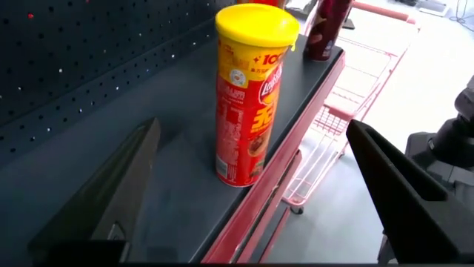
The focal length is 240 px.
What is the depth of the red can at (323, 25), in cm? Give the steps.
True size ~ 6.1 cm
Opposite edges: (312, 21), (337, 32)
Size in pixels = sqrt((337 - 312)**2 + (32 - 21)**2) = 27 px
Depth = focal length * true size / size in pixels = 240 * 6.1 / 27 = 54.2 cm
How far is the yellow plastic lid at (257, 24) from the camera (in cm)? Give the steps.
True size ~ 7.1 cm
Opposite edges: (215, 20), (298, 29)
Size in pixels = sqrt((298 - 215)**2 + (29 - 20)**2) = 83 px
Depth = focal length * true size / size in pixels = 240 * 7.1 / 83 = 20.5 cm
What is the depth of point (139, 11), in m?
0.419
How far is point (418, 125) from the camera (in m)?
1.683
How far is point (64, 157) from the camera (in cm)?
35.0
